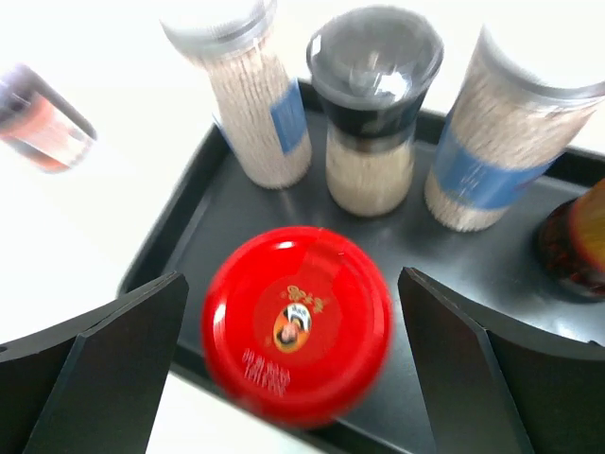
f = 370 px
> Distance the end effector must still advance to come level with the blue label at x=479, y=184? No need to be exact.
about 7 centimetres
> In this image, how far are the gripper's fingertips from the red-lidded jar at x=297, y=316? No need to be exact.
about 3 centimetres
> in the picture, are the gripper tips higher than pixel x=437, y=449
yes
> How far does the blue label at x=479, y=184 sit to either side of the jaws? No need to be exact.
right: 10 centimetres
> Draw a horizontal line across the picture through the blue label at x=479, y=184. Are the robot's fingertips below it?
yes
